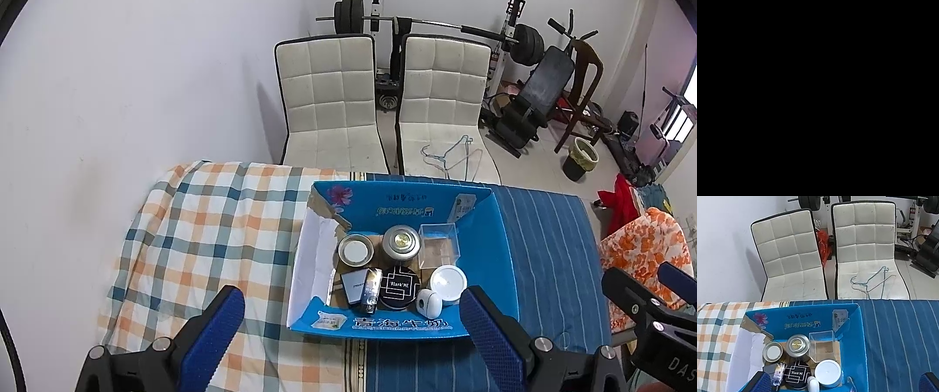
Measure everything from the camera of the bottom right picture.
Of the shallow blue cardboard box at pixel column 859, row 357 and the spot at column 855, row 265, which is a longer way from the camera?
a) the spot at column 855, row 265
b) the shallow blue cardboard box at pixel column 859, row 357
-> a
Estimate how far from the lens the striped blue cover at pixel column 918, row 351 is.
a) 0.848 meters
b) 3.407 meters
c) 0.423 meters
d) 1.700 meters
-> c
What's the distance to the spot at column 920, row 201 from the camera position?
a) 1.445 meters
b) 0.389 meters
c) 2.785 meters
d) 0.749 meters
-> a
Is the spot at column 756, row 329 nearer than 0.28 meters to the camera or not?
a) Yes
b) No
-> b
